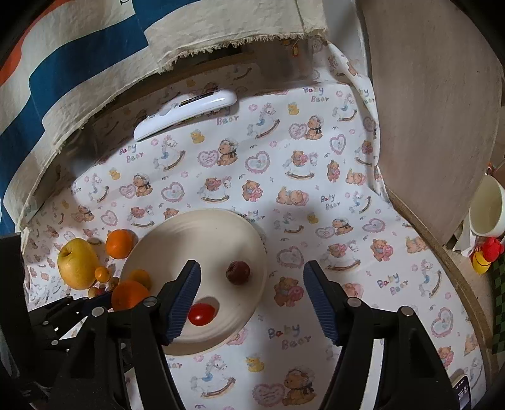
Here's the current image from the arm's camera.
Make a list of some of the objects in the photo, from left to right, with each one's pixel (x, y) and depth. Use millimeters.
- orange fruit: [102, 274]; 228 mm
- orange fruit: [119, 244]; 252 mm
- orange fruit: [141, 276]; 206 mm
- red cherry tomato: [199, 314]; 164 mm
- beige plate: [214, 238]; 248 mm
- dark red grape: [238, 272]; 189 mm

